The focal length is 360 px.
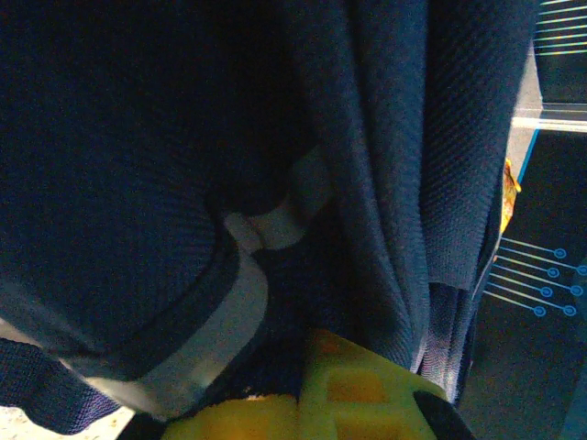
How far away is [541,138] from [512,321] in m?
0.36

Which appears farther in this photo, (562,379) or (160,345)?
(562,379)

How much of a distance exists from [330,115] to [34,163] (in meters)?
0.04

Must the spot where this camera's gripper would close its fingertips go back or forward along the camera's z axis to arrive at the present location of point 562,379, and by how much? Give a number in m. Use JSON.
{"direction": "forward", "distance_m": 0.497}

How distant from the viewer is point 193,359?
0.184 ft

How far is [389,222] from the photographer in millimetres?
67

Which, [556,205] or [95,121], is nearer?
[95,121]

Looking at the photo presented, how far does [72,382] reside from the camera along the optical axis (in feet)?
0.42

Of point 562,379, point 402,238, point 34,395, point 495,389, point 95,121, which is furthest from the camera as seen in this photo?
point 495,389

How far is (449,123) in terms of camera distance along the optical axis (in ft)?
0.20

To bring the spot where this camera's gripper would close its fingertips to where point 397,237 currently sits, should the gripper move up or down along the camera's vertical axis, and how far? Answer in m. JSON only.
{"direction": "up", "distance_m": 0.031}

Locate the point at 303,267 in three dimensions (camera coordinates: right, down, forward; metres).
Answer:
(0.002, 0.010, 0.073)

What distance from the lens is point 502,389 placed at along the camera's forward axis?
25.00 inches

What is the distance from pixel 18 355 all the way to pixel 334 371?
4.78 inches

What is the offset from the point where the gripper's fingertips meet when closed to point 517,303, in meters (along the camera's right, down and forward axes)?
(0.415, 0.122, 0.562)

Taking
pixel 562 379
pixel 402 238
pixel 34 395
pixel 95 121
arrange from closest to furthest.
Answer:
pixel 95 121 < pixel 402 238 < pixel 34 395 < pixel 562 379

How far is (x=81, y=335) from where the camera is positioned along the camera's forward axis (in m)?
0.05

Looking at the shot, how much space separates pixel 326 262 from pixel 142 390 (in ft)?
0.13

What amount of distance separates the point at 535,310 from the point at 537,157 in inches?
11.70

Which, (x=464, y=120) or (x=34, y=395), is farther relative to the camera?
(x=34, y=395)

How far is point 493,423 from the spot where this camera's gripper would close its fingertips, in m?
0.72

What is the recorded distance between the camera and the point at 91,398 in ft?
0.43

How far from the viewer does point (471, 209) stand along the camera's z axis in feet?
0.24

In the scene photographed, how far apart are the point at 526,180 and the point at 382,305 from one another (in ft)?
2.53

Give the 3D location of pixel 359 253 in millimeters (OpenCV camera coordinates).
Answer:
(13, 7, 69)

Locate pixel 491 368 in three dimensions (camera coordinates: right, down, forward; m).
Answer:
(0.366, 0.275, 0.653)

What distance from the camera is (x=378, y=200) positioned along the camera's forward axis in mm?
65
